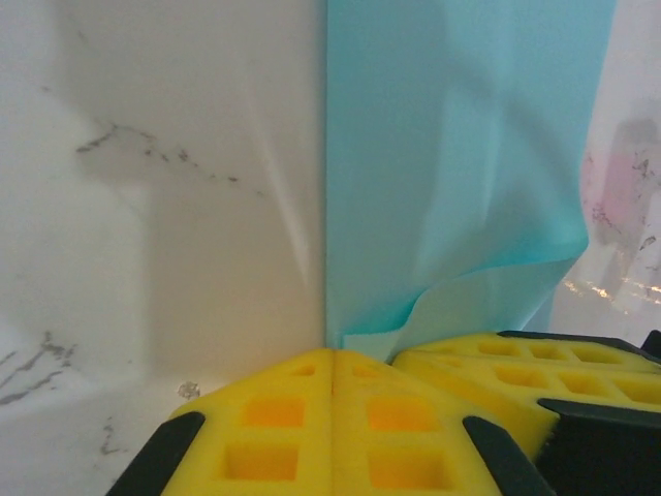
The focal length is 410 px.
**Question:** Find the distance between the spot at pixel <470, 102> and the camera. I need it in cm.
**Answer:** approximately 9.6 centimetres

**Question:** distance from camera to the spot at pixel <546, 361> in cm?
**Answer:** approximately 9.8 centimetres

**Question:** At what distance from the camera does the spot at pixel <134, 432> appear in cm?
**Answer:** approximately 7.4 centimetres

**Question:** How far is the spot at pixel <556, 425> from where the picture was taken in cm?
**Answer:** approximately 7.3 centimetres

